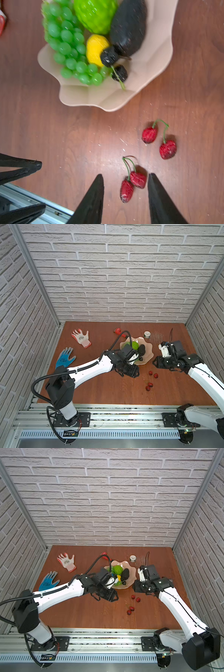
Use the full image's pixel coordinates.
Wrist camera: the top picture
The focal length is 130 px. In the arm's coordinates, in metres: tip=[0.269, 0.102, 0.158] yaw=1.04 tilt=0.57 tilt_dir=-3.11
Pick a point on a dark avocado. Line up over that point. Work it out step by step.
Dark avocado: at (128, 29)
Going straight down, the gripper lands at: (149, 140)
Offset right in the image ≈ -0.025 m
Offset up in the image ≈ 0.165 m
Image right, in the arm's axes = (cos(yaw), sin(yaw)) = (cos(1.04), sin(1.04)) = (0.506, 0.862)
Image up, in the arm's axes = (-sin(yaw), cos(yaw)) = (-0.862, 0.506)
Move = offset right · image right + offset up · image up = -0.025 · (0.506, 0.862) + 0.165 · (-0.862, 0.506) = (-0.155, 0.062) m
New position = tip + move = (0.269, 0.102) + (-0.155, 0.062) = (0.114, 0.164) m
Length of the move = √((-0.155)² + 0.062²) = 0.167 m
Lined up before moving (within 0.02 m)? 0.167 ≥ 0.02, so no
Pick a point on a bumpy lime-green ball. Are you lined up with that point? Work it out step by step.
Bumpy lime-green ball: at (95, 13)
Going straight down, the gripper lands at: (149, 140)
Offset right in the image ≈ -0.078 m
Offset up in the image ≈ 0.194 m
Image right, in the arm's axes = (cos(yaw), sin(yaw)) = (cos(1.04), sin(1.04)) = (0.506, 0.862)
Image up, in the arm's axes = (-sin(yaw), cos(yaw)) = (-0.862, 0.506)
Move = offset right · image right + offset up · image up = -0.078 · (0.506, 0.862) + 0.194 · (-0.862, 0.506) = (-0.207, 0.031) m
New position = tip + move = (0.269, 0.102) + (-0.207, 0.031) = (0.062, 0.133) m
Length of the move = √((-0.207)² + 0.031²) = 0.209 m
Lined up (within 0.02 m)? 0.209 ≥ 0.02, so no
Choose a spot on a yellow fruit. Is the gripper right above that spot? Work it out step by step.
Yellow fruit: at (96, 48)
Going straight down, the gripper lands at: (149, 140)
Offset right in the image ≈ -0.085 m
Offset up in the image ≈ 0.149 m
Image right, in the arm's axes = (cos(yaw), sin(yaw)) = (cos(1.04), sin(1.04)) = (0.506, 0.862)
Image up, in the arm's axes = (-sin(yaw), cos(yaw)) = (-0.862, 0.506)
Move = offset right · image right + offset up · image up = -0.085 · (0.506, 0.862) + 0.149 · (-0.862, 0.506) = (-0.171, 0.002) m
New position = tip + move = (0.269, 0.102) + (-0.171, 0.002) = (0.098, 0.104) m
Length of the move = √((-0.171)² + 0.002²) = 0.171 m
Lined up (within 0.02 m)? 0.171 ≥ 0.02, so no
